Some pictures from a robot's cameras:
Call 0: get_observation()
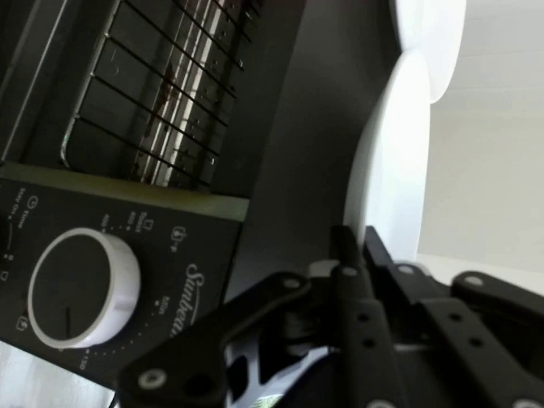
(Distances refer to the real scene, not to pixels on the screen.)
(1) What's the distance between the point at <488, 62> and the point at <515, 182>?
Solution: approximately 276 mm
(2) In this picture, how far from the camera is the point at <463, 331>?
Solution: approximately 92 mm
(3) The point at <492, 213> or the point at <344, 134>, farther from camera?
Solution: the point at <492, 213>
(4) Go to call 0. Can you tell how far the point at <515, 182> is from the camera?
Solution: approximately 860 mm
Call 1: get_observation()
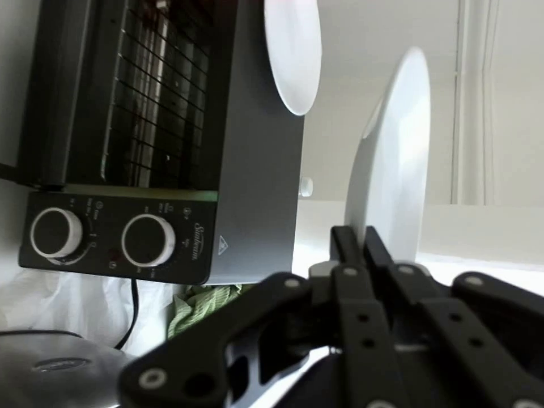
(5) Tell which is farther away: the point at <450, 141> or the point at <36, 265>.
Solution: the point at <450, 141>
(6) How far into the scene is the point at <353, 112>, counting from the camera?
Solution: approximately 1199 mm
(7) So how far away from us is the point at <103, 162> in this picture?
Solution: approximately 384 mm
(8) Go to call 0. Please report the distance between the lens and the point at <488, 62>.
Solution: approximately 916 mm
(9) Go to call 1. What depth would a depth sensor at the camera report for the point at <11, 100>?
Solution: approximately 383 mm
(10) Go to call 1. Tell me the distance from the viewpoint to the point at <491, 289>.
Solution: approximately 115 mm
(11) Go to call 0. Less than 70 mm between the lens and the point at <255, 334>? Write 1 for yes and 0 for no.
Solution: 0
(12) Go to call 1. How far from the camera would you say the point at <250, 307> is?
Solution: approximately 109 mm
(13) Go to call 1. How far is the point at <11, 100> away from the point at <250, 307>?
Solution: approximately 379 mm
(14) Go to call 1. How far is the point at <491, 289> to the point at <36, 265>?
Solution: approximately 370 mm
